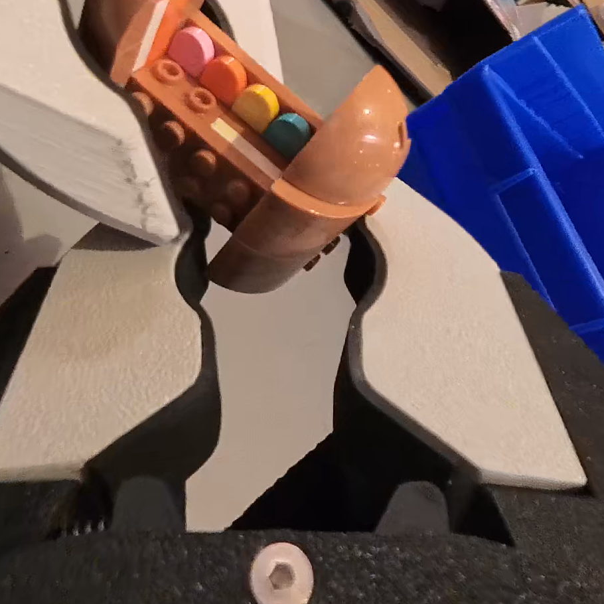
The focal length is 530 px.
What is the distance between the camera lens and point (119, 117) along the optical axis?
0.265 ft

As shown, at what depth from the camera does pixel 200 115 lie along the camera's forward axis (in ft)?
0.304

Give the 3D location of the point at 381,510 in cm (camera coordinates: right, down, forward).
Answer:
(2.8, 7.2, 21.4)

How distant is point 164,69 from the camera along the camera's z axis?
92mm

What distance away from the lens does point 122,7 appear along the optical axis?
7.7 centimetres

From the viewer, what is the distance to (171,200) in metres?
0.091

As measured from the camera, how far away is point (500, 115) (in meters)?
0.262

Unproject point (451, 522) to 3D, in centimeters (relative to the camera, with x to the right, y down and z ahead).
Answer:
(1.8, 2.6, 7.3)

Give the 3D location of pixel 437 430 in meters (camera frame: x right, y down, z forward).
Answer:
(0.017, 0.015, 0.072)

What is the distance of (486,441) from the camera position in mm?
72

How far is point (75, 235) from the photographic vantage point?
184mm

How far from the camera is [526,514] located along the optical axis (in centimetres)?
6.6

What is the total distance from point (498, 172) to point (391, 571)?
24.7 centimetres
